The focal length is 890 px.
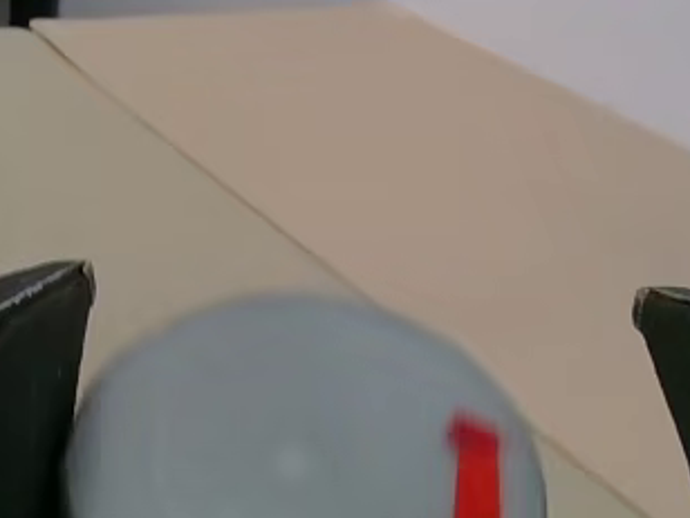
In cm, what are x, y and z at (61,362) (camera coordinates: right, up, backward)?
(-2.7, -1.0, -8.3)

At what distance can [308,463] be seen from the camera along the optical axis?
81mm

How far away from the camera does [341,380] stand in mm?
88

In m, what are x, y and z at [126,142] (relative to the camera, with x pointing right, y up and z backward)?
(-0.127, 0.068, -0.509)

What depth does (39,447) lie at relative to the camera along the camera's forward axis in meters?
0.08

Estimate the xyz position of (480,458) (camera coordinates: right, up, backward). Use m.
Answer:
(0.013, -0.018, -0.084)

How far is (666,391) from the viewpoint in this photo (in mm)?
95

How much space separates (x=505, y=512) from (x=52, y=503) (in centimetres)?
4.1

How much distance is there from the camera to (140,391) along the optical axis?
0.278 ft

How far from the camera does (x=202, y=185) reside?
0.49 meters

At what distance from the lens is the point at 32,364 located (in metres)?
0.08

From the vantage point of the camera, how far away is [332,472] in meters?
0.08

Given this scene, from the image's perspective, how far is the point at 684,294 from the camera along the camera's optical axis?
9.4 centimetres
